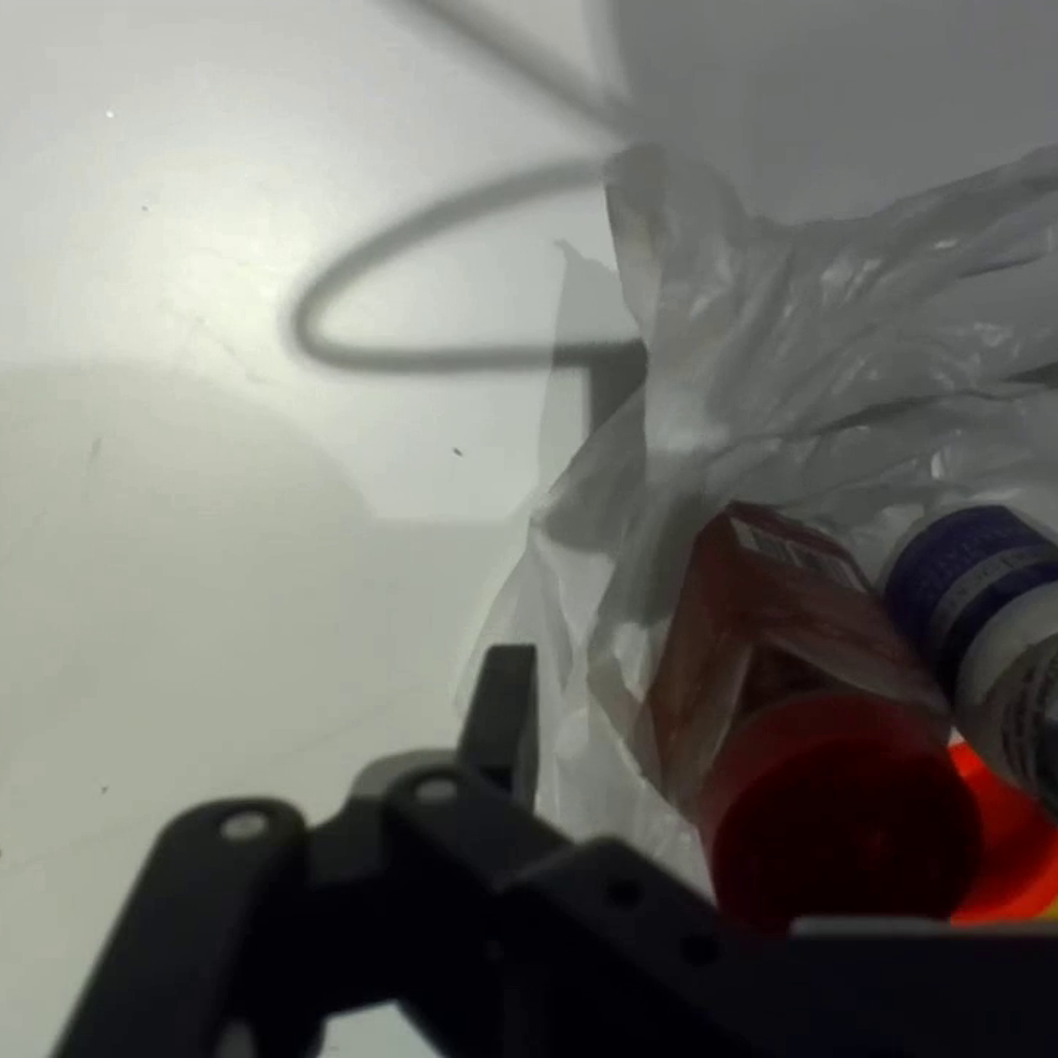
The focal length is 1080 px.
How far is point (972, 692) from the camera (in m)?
0.214
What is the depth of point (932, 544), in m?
0.251
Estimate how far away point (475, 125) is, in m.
0.228
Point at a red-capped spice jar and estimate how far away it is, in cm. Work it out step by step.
Location: (794, 700)
Edge pixels: (659, 762), (931, 683)
Span in the image = √((931 - 659)² + (762 - 683)²) = 283 px
True span ≈ 5.1 cm
Depth = focal length × true span / span in the image = 1080 × 5.1 / 283 = 19.5 cm
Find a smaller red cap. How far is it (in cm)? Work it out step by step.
Location: (833, 813)
Edge pixels: (695, 821), (971, 798)
Span in the image = √((971 - 695)² + (821 - 798)²) = 277 px
True span ≈ 4.4 cm
Depth = focal length × true span / span in the image = 1080 × 4.4 / 277 = 17.2 cm
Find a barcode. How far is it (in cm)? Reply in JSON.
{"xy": [761, 541], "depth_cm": 23.1}
